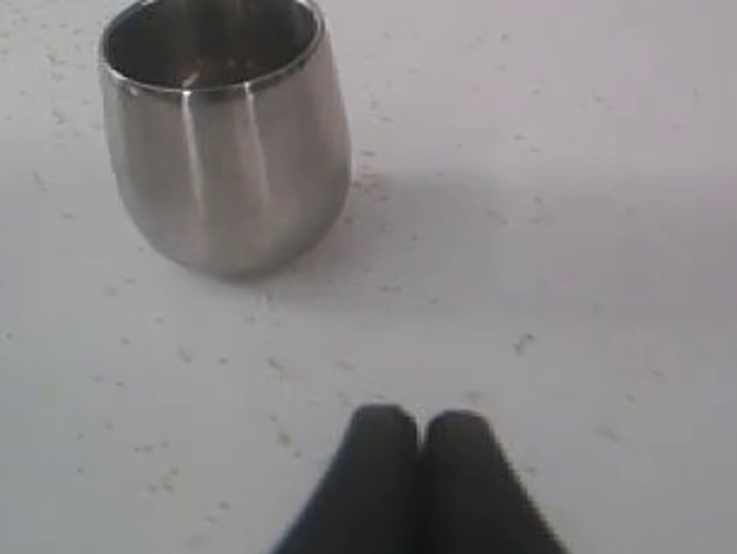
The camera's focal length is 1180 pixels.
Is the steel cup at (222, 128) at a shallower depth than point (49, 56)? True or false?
true
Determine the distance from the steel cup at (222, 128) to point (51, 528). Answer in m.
0.120 metres
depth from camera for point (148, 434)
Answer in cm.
Around 35.0 centimetres.
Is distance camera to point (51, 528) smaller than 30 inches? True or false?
true
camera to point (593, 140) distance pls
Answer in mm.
Approximately 437 millimetres.
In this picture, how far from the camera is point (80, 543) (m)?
Estimated at 0.325 metres.
